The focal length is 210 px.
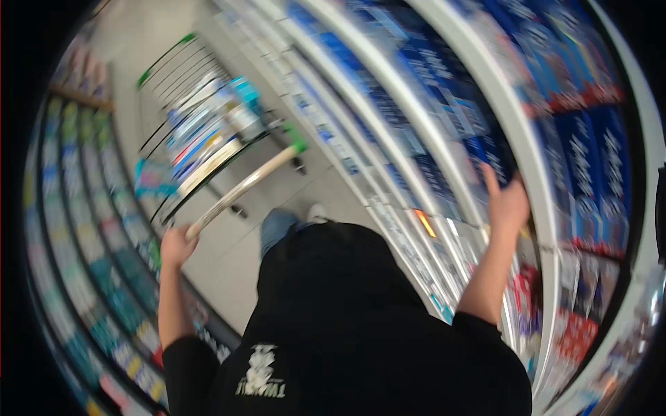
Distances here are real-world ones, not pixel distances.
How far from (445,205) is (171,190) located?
0.85m

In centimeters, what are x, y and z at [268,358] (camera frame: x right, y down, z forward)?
(-9.4, 16.7, 19.5)

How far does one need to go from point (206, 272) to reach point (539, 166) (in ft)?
5.59

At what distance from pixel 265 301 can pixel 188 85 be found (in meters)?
1.13

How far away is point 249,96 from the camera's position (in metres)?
0.46

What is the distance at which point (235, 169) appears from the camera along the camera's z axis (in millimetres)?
1146

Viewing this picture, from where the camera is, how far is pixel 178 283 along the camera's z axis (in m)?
0.35

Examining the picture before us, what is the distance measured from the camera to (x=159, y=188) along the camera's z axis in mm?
467

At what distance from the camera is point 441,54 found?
0.25 m

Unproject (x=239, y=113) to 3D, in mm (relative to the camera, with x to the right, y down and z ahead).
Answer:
(-306, -284, 488)

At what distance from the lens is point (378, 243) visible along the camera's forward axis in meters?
0.52

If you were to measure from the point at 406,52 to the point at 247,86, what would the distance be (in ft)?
1.37

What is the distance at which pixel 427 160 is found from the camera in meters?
0.54

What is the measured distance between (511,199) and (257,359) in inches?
17.00

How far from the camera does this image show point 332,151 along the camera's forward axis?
1169mm

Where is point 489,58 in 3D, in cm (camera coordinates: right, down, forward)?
(18.2, -20.2, 17.1)

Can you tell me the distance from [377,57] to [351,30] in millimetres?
96

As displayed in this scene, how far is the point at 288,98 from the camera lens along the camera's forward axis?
1.15 metres
